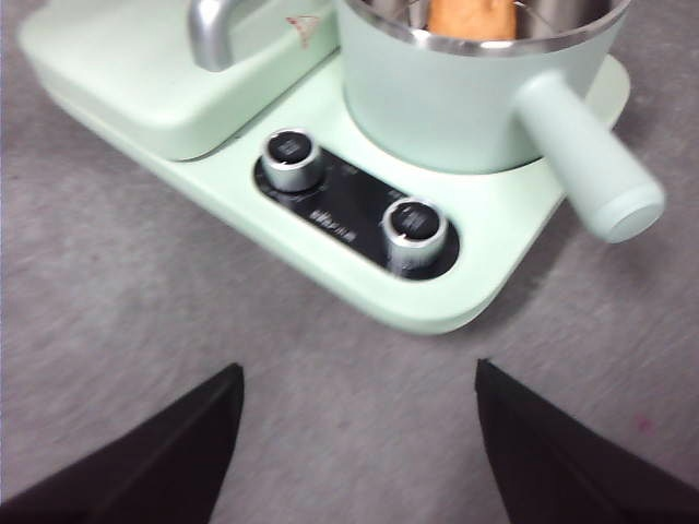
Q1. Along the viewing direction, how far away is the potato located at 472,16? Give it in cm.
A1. 31.1 cm

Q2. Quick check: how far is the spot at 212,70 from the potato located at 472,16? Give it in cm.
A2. 16.5 cm

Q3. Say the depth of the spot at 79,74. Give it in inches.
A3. 12.0 in

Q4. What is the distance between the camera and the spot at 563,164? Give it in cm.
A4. 22.1 cm

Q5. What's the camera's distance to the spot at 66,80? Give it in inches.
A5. 12.3 in

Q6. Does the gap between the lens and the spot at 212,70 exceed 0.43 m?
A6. no

